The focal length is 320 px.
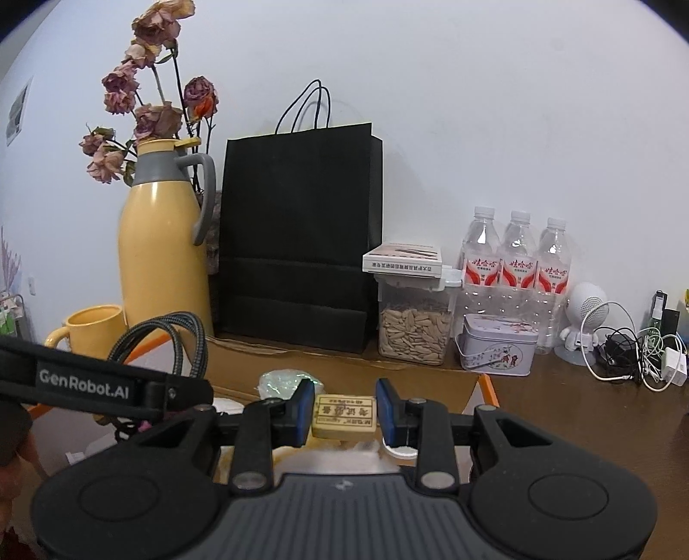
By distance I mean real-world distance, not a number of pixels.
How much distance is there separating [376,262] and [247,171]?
0.263 m

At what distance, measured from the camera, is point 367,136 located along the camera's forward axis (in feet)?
1.241

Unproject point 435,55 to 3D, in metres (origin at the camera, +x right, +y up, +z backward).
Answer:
(0.157, 0.446, -0.412)

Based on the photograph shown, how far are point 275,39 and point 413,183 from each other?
0.425 metres

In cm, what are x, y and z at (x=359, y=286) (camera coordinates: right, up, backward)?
(2.0, 3.4, -44.1)

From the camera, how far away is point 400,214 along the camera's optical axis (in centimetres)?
51.8

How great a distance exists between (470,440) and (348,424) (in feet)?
0.162

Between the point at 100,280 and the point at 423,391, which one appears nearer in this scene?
the point at 423,391

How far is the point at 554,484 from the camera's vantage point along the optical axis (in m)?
0.047

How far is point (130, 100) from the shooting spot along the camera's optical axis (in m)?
0.405

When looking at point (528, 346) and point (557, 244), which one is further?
point (557, 244)

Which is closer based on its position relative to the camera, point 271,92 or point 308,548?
point 308,548

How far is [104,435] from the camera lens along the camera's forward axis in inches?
8.25

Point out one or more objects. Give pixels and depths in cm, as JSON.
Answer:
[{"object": "white round gadget", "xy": [584, 319], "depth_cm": 39.0}, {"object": "small lilac tin", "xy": [500, 345], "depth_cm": 39.4}, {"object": "flat box", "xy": [403, 259], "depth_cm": 38.0}, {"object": "small tan block", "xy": [345, 417], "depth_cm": 12.3}]

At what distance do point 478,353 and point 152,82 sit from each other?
944 millimetres

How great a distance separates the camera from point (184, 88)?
0.351 meters

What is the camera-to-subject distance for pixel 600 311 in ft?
1.299

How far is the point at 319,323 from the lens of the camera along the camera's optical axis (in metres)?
0.474
